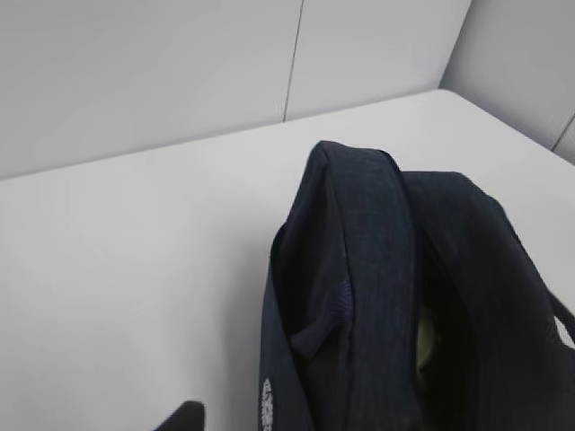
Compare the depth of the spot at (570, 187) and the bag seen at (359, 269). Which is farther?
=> the spot at (570, 187)
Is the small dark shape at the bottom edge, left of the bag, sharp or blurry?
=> Blurry
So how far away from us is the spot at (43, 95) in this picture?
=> around 46.0 cm
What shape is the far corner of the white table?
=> Slightly rounded
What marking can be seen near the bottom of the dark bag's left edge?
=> There is a small white marking that looks like lettering.
